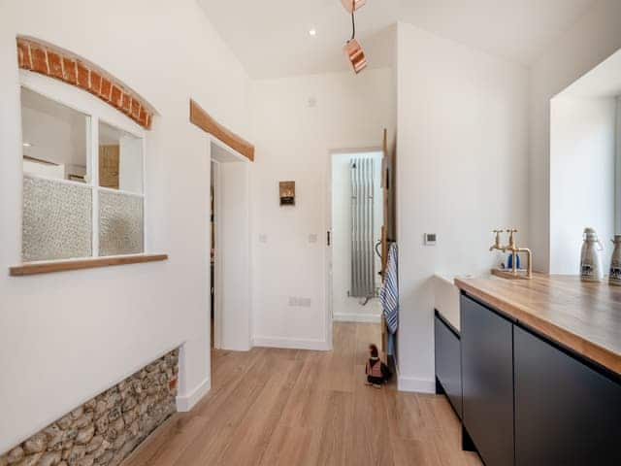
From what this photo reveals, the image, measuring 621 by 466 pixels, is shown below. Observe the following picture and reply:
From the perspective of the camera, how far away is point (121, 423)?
1.58 meters

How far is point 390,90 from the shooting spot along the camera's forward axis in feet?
9.96

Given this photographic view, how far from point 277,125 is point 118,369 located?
272cm

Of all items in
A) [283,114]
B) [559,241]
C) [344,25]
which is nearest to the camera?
[559,241]

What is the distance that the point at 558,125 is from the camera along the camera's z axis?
1979 millimetres

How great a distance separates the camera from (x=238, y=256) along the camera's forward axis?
10.4 ft

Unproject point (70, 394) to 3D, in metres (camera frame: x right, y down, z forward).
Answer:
(-1.05, 0.70, 1.25)

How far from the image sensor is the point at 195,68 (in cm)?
220

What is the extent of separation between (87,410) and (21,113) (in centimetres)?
136

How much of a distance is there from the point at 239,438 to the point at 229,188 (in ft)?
7.52

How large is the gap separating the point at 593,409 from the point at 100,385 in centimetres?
189

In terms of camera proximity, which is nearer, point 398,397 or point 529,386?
point 529,386

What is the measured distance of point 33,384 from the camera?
1108 millimetres

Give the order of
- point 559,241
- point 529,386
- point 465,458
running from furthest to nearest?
point 559,241, point 465,458, point 529,386

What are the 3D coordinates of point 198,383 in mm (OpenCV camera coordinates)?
(-866, 1166, 2215)

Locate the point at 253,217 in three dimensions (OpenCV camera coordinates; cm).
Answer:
(-66, -17, 332)

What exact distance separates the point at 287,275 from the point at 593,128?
2810mm

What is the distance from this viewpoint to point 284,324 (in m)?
3.27

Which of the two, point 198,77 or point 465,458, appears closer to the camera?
point 465,458

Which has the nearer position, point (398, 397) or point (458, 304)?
point (458, 304)

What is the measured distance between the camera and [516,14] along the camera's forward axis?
1.88 meters

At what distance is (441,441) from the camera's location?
1756 millimetres

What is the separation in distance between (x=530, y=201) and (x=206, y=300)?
106 inches
